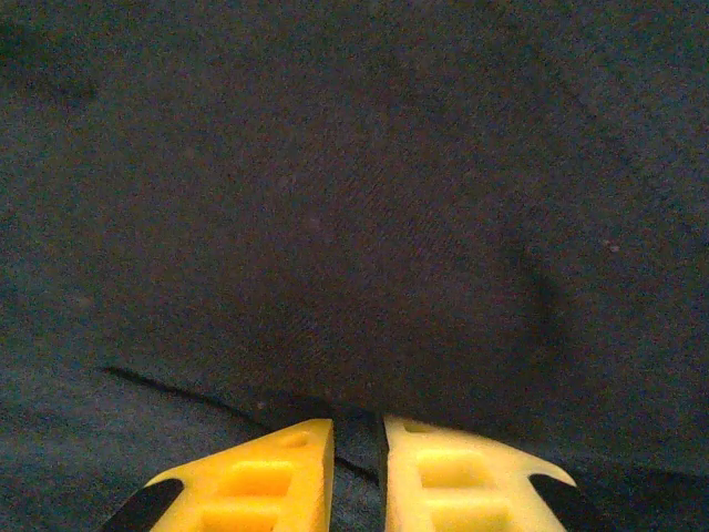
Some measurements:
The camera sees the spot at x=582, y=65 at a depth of 3.3 inches.
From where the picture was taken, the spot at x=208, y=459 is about 2.8 inches away.
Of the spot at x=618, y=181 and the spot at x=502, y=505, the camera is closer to the spot at x=502, y=505.
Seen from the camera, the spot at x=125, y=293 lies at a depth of 4.2 inches.
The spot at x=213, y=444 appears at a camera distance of 4.4 inches.
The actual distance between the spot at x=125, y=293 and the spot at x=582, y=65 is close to 4.4 inches.
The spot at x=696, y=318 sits 3.9 inches from the camera.
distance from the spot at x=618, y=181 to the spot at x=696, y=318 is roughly 1.5 inches
